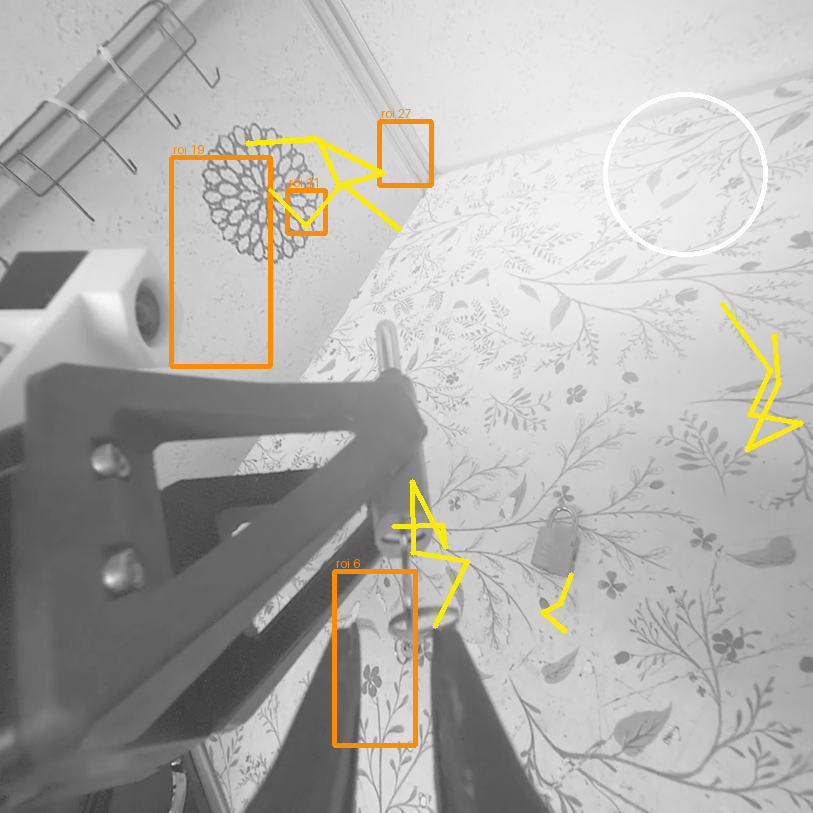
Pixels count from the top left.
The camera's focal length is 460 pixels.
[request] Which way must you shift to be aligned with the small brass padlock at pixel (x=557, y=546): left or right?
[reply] right
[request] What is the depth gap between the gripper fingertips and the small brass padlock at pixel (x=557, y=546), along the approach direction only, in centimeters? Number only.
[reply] 15.5
